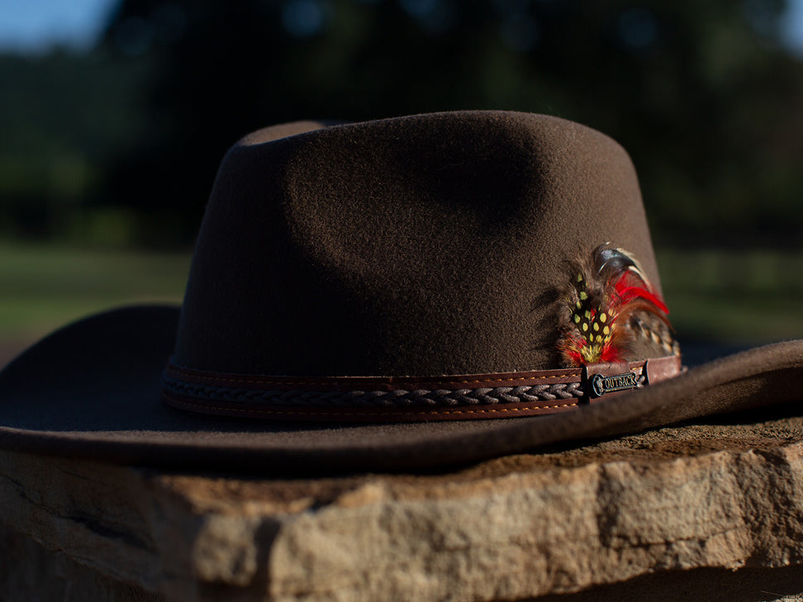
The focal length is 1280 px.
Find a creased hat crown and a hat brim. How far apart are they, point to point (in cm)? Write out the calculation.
Creased hat crown: at (401, 244), depth ≈ 48.6 cm
Hat brim: at (135, 428), depth ≈ 49.6 cm
Gap across the image ≈ 12.5 cm
Depth gap = 49.6 − 48.6 = 1.0 cm
Total distance = √(gap across the image² + depth gap²) = √(12.5² + 1.0²) = 12.5 cm
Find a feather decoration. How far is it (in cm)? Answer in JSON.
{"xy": [611, 312], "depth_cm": 49.4}
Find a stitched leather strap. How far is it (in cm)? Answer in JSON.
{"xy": [407, 395], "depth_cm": 46.9}
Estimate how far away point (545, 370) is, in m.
0.477
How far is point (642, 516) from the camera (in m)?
0.441
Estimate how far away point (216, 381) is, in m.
0.501
